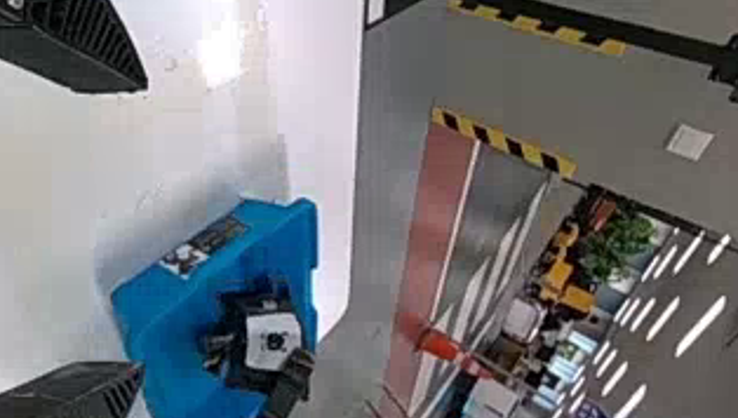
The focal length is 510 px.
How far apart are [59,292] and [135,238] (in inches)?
3.00

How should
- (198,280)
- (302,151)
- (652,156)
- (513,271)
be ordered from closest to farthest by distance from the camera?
(198,280) < (302,151) < (652,156) < (513,271)

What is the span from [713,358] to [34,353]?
674.8cm

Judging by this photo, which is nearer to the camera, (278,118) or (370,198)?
(278,118)

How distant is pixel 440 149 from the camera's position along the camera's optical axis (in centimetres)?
329.5

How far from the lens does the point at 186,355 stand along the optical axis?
0.566 meters

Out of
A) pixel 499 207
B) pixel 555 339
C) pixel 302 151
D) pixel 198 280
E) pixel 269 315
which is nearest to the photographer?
pixel 198 280

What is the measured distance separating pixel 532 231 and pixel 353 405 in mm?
4472

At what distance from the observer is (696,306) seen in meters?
6.829

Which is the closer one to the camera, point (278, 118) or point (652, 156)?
point (278, 118)

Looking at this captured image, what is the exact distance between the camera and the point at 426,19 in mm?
2362

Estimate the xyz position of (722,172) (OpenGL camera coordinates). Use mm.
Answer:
(1418, 145, -2172)

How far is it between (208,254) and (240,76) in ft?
0.557

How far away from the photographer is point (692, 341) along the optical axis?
6.388 meters

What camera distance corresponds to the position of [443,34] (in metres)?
2.566

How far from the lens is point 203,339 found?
1.851 feet

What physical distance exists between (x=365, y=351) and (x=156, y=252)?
11.779ft

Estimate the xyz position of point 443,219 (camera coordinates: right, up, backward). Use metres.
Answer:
(0.560, -0.085, -4.002)

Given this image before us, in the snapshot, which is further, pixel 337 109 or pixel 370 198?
pixel 370 198

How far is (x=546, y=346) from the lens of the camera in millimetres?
9452

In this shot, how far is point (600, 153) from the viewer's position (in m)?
2.427

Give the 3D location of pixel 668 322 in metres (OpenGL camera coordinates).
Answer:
(4.186, -1.613, -7.437)

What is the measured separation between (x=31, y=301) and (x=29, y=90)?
0.170 meters
